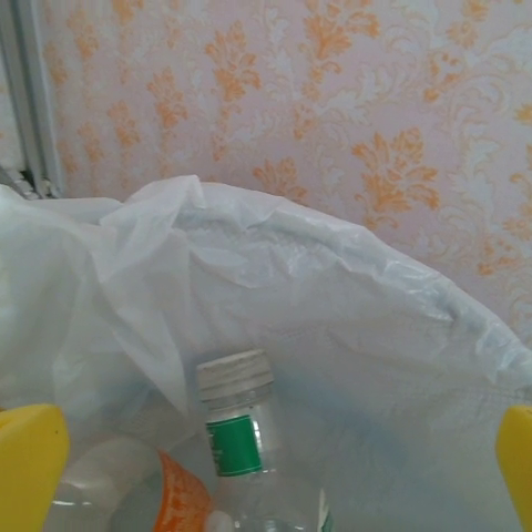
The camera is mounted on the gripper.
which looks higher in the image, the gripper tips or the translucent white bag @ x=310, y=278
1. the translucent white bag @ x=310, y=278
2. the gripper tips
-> 1.
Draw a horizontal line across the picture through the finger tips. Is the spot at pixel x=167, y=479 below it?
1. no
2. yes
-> 2.
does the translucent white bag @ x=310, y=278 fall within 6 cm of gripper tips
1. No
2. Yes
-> 1.
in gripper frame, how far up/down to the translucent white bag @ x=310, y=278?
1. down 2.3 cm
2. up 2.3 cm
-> 1.
